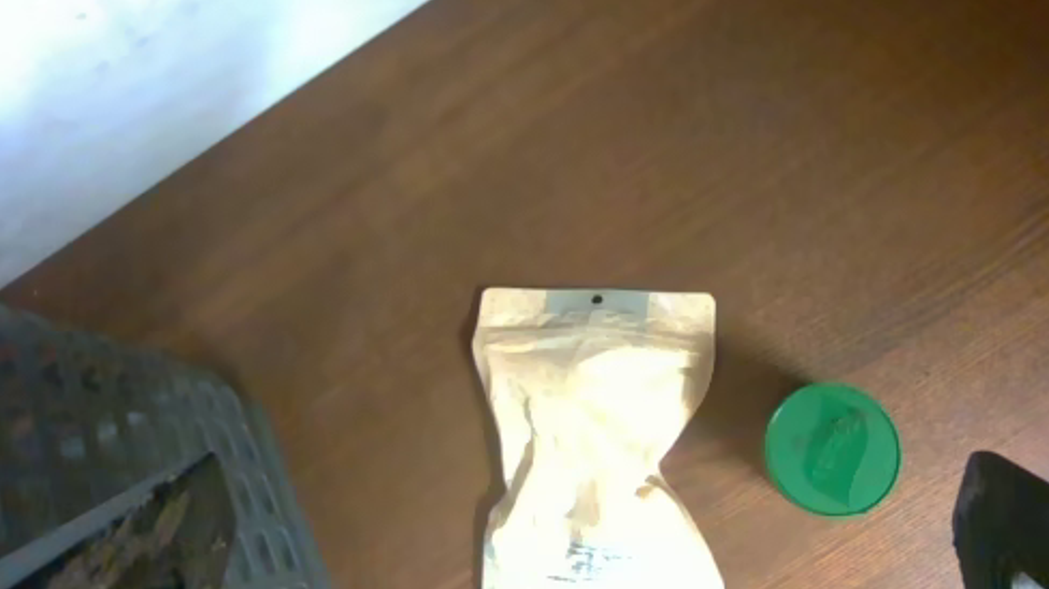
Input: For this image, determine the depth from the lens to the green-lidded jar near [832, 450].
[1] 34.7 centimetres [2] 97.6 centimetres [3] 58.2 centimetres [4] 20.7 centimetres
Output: [1]
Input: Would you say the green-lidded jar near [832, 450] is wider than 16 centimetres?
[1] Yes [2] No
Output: [2]
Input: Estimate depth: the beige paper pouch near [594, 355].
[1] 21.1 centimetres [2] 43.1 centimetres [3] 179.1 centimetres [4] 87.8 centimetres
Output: [2]
